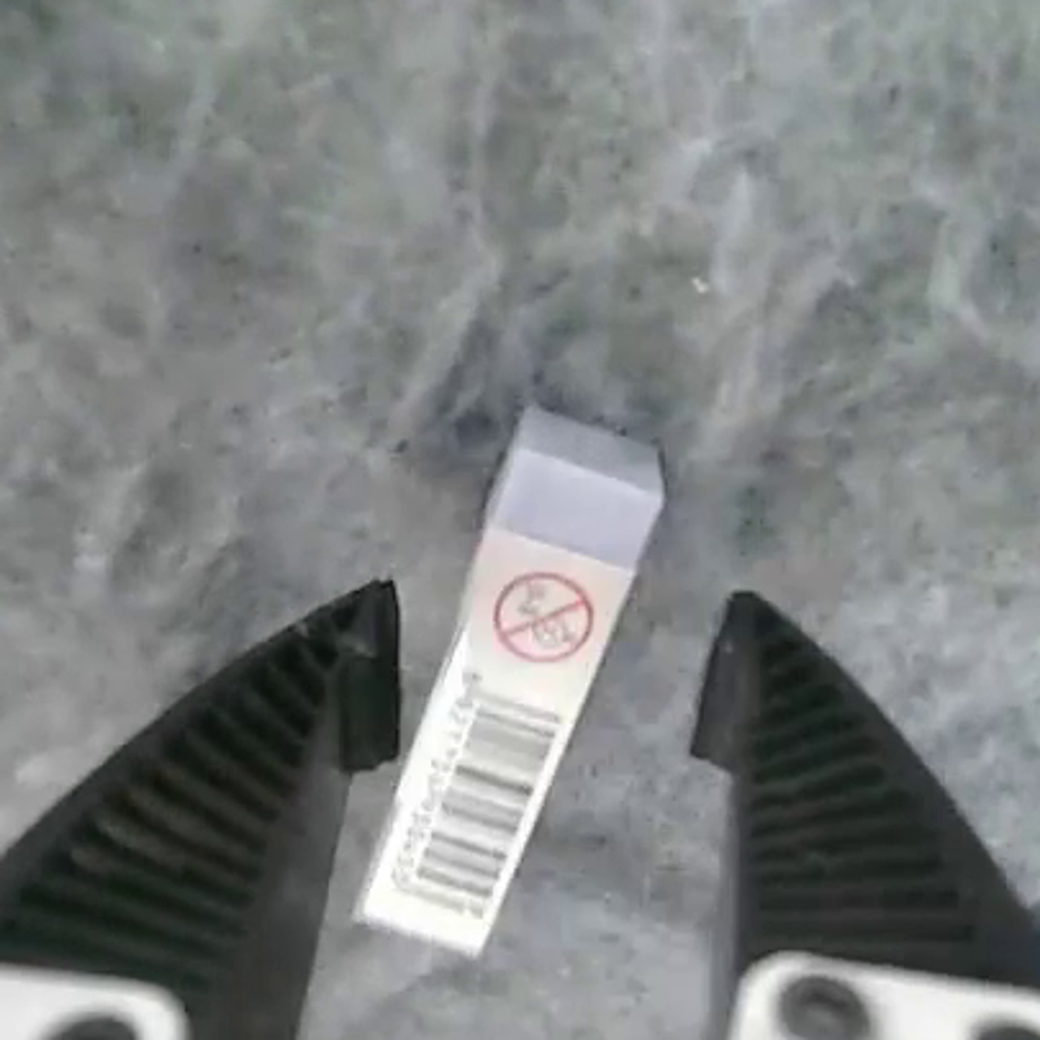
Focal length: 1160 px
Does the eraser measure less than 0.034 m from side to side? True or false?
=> True
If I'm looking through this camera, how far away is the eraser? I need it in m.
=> 0.12 m
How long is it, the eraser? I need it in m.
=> 0.06 m
